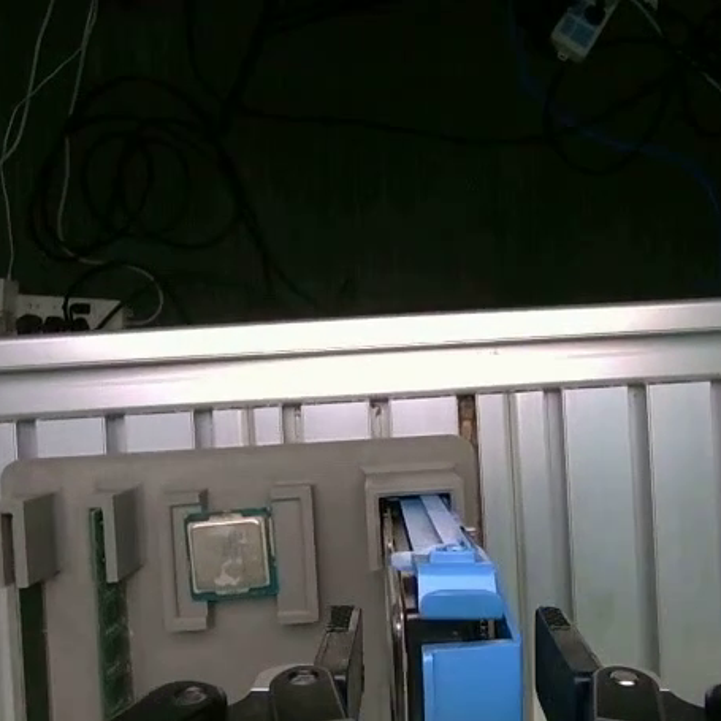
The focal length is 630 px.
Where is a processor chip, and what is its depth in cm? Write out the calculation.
Pixel: (230, 542)
Opposite edges: (227, 513), (235, 596)
Apparent span = √((235 - 227)² + (596 - 513)²) = 83 px
Actual span ≈ 3.6 cm
Distance from the camera = focal length · actual span / apparent span = 630 · 3.6 / 83 = 27.3 cm
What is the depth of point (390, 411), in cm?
28.7
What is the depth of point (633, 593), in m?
0.291
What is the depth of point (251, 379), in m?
0.284
